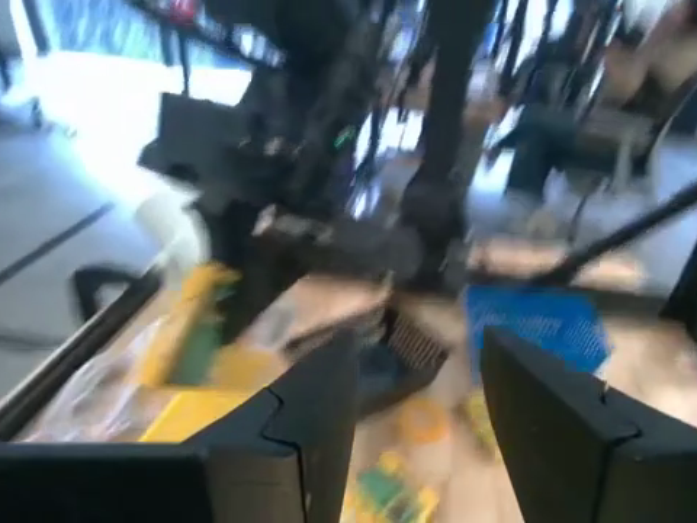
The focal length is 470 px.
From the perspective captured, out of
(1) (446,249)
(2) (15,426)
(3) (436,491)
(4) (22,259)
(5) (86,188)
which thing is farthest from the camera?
(5) (86,188)

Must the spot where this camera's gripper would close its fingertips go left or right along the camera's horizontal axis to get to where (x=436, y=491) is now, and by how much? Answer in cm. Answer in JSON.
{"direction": "right", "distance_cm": 6.1}

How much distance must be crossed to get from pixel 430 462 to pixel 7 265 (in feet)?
7.84

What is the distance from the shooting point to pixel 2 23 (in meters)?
3.91

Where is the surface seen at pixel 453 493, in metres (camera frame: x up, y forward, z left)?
(-0.207, 0.411, -0.094)

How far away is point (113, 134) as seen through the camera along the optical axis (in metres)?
3.77

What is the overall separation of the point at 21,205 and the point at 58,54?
2460 mm

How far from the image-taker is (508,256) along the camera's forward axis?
0.76 meters

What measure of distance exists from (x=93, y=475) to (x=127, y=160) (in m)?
3.58

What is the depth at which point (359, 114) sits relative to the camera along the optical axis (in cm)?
27.6

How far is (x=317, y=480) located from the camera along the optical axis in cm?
6.4

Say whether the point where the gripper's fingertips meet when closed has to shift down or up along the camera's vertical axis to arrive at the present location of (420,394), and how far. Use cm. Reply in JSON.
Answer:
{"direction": "down", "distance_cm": 12.5}

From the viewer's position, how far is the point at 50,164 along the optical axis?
319.9 centimetres

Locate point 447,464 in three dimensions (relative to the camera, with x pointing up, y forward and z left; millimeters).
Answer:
(-192, 437, -95)

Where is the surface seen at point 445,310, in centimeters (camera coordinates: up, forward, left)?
(-6.7, 64.0, -13.4)

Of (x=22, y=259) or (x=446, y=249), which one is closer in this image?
(x=446, y=249)

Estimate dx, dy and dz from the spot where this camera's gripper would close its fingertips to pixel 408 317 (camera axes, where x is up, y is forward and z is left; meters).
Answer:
(-0.046, 0.444, -0.054)

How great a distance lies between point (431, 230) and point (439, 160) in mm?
97

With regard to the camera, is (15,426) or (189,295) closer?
(189,295)

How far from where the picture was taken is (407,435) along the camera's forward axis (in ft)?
1.52

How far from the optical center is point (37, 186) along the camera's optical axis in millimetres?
2911

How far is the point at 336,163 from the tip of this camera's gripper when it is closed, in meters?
0.18

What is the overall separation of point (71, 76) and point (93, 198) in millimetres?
2114

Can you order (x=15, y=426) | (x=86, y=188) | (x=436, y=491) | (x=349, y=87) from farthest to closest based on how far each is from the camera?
(x=86, y=188), (x=15, y=426), (x=436, y=491), (x=349, y=87)

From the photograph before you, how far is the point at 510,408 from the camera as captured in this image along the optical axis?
0.08 metres

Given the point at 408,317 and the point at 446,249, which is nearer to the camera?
the point at 408,317

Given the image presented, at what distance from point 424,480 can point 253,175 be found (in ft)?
1.06
